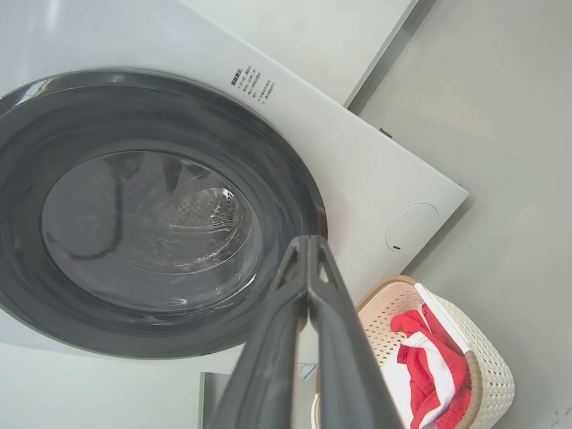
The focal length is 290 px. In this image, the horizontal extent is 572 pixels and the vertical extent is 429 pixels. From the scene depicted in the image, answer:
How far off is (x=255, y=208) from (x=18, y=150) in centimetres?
28.2

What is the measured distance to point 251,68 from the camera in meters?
0.379

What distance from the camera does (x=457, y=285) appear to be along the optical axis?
0.502 meters

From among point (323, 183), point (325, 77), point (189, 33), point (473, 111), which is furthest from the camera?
point (325, 77)

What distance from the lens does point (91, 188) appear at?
0.434 m

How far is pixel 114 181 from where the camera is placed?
442 millimetres

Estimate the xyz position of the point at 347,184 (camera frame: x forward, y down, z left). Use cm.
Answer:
(47.1, -4.9, -9.9)

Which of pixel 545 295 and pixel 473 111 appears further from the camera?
pixel 473 111

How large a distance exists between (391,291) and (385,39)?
85.4 cm

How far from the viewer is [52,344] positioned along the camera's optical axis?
1.776 feet

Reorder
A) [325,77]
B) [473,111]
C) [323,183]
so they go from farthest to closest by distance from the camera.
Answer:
[325,77]
[473,111]
[323,183]

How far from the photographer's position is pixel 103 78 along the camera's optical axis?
339 mm

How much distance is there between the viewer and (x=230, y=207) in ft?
1.595

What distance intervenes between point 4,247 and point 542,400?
0.740 m

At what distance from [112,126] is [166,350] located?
400 mm

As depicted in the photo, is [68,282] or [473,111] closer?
[68,282]

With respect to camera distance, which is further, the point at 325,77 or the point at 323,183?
the point at 325,77

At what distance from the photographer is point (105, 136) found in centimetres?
38.0

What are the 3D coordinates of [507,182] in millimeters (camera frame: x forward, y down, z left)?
(488, -61, -400)

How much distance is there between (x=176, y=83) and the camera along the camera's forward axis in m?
0.351

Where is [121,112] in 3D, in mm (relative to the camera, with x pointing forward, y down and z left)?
(362, -115, 186)

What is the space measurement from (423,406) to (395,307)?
158 mm

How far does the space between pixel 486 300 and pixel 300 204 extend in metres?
0.350
